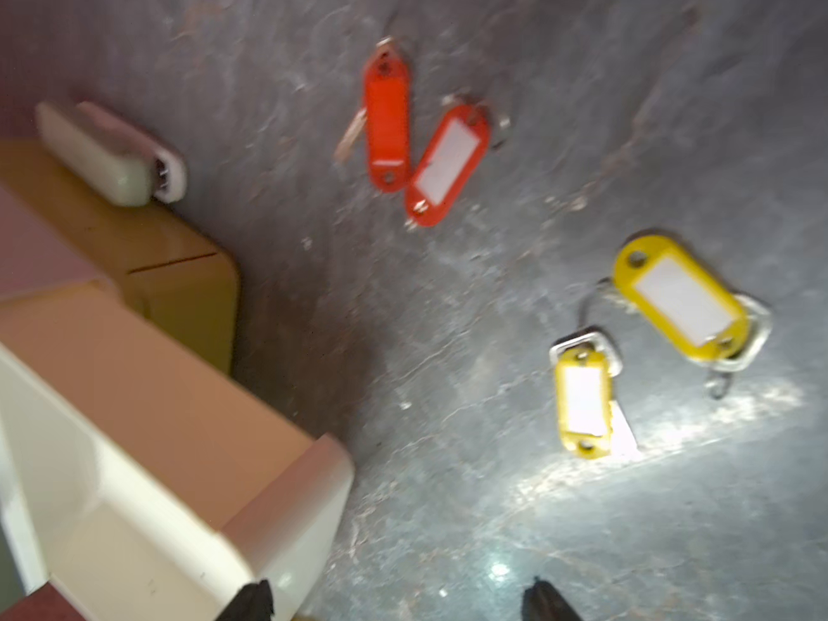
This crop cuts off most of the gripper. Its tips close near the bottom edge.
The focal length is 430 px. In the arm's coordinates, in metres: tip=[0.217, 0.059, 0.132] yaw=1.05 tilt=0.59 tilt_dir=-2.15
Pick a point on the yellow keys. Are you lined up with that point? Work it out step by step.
Yellow keys: pixel (679, 298)
Going straight down, the gripper lands at: (550, 385)
Gap right in the picture ≈ 0.038 m
Gap up in the picture ≈ 0.044 m
Picture right, in the arm's axes = (cos(yaw), sin(yaw)) = (cos(1.05), sin(1.05)) = (0.498, 0.867)
Picture up, in the arm's axes = (-sin(yaw), cos(yaw)) = (-0.867, 0.498)
Move = gap right * picture right + gap up * picture up = 0.038 * (0.498, 0.867) + 0.044 * (-0.867, 0.498) = (-0.019, 0.055) m
Target = tip + move = (0.217, 0.059) + (-0.019, 0.055) = (0.198, 0.114) m
Length of the move = sqrt((-0.019)^2 + 0.055^2) = 0.058 m
Lined up (within 0.02 m)? 0.058 >= 0.02, so no
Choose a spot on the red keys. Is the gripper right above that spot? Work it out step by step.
Red keys: pixel (448, 163)
Going straight down, the gripper lands at: (550, 385)
Gap right in the picture ≈ -0.054 m
Gap up in the picture ≈ 0.083 m
Picture right, in the arm's axes = (cos(yaw), sin(yaw)) = (cos(1.05), sin(1.05)) = (0.498, 0.867)
Picture up, in the arm's axes = (-sin(yaw), cos(yaw)) = (-0.867, 0.498)
Move = gap right * picture right + gap up * picture up = -0.054 * (0.498, 0.867) + 0.083 * (-0.867, 0.498) = (-0.099, -0.005) m
Target = tip + move = (0.217, 0.059) + (-0.099, -0.005) = (0.118, 0.054) m
Length of the move = sqrt((-0.099)^2 + (-0.005)^2) = 0.099 m
Lined up (within 0.02 m)? 0.099 >= 0.02, so no
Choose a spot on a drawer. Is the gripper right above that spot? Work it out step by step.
Drawer: pixel (132, 416)
Going straight down, the gripper lands at: (550, 385)
Gap right in the picture ≈ -0.125 m
Gap up in the picture ≈ 0.000 m
Picture right, in the arm's axes = (cos(yaw), sin(yaw)) = (cos(1.05), sin(1.05)) = (0.498, 0.867)
Picture up, in the arm's axes = (-sin(yaw), cos(yaw)) = (-0.867, 0.498)
Move = gap right * picture right + gap up * picture up = -0.125 * (0.498, 0.867) + 0.000 * (-0.867, 0.498) = (-0.062, -0.108) m
Target = tip + move = (0.217, 0.059) + (-0.062, -0.108) = (0.155, -0.049) m
Length of the move = sqrt((-0.062)^2 + (-0.108)^2) = 0.125 m
Lined up (within 0.02 m)? 0.125 >= 0.02, so no
